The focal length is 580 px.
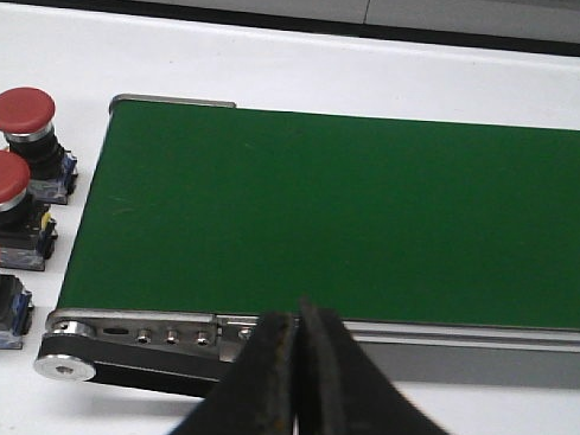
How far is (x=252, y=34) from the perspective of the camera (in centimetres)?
53.7

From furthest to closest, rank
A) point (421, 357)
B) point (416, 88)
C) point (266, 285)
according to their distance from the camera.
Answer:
point (416, 88) > point (421, 357) > point (266, 285)

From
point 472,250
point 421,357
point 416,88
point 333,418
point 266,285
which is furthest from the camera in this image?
point 416,88

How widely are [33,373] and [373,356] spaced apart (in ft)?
0.639

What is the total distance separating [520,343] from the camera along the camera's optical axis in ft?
0.990

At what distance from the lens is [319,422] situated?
87mm

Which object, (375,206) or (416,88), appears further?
(416,88)

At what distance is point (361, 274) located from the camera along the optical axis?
1.012 feet

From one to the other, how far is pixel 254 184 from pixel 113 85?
0.674 feet

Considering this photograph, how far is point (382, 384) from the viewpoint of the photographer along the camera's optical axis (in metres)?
0.087

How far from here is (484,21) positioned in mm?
543

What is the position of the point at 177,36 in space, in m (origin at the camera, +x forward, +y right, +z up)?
(0.526, -0.101, 0.163)

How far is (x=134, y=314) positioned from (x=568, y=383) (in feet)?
0.850

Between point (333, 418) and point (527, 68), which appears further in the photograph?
point (527, 68)

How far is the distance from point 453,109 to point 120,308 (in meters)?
0.339

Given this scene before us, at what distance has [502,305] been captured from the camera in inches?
11.96

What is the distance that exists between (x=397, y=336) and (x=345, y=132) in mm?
139

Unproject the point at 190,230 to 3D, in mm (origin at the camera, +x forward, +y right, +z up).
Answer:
(316, -54, -7)

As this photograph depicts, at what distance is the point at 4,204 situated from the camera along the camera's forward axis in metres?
0.317

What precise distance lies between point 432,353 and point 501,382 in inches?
1.68

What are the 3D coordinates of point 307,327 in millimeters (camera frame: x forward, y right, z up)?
(110, 3, -21)

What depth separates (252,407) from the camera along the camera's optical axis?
0.259ft

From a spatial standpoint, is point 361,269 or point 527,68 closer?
point 361,269
